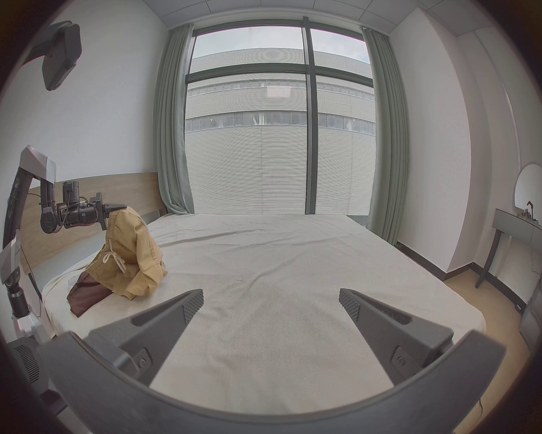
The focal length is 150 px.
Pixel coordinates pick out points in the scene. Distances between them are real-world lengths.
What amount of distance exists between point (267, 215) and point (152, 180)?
4.052ft

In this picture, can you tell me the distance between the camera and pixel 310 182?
143.7 centimetres

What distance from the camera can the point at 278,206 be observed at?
1581 millimetres

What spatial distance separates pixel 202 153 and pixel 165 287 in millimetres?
1371

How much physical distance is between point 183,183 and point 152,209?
41.5 cm

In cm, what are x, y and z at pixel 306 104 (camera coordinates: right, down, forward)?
(38.7, -120.1, 130.7)

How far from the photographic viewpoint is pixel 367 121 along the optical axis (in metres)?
1.218

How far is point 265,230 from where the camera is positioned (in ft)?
3.368

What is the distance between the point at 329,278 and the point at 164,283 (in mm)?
653

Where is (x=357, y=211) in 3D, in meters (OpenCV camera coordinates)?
(0.963, -0.057, 1.470)

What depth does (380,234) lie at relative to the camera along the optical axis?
1384mm

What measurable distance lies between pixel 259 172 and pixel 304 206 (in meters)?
0.609

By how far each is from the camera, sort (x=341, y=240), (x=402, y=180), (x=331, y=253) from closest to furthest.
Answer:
(x=331, y=253)
(x=341, y=240)
(x=402, y=180)

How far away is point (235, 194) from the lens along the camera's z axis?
5.015 feet

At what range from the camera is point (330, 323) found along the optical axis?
1.073 feet

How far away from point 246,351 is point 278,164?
1.483m

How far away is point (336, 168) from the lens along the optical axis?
54.17 inches

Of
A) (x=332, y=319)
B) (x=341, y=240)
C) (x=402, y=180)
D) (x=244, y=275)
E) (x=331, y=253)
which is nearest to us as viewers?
(x=332, y=319)

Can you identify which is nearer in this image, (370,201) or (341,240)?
(341,240)

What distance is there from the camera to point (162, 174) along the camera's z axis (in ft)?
4.149

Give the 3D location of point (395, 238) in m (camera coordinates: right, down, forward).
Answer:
(1.489, 0.258, 1.400)

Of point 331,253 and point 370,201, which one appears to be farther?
point 370,201

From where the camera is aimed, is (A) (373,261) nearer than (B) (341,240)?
Yes
